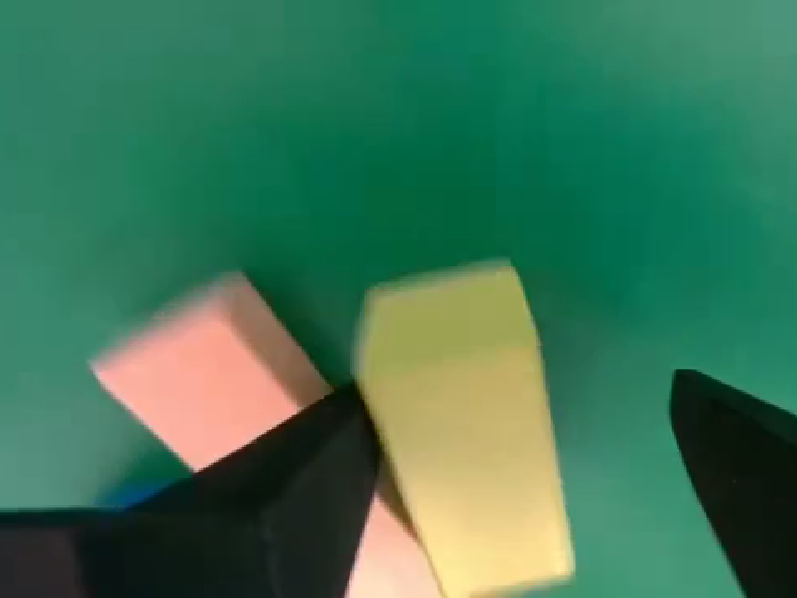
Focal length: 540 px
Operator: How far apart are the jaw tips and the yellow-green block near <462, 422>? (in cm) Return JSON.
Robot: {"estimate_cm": 2.5}
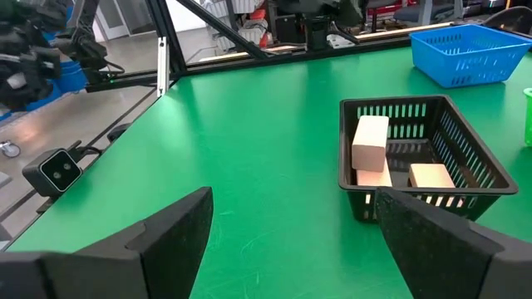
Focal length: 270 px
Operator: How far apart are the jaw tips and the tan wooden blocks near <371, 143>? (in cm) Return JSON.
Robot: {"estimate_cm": 15.1}
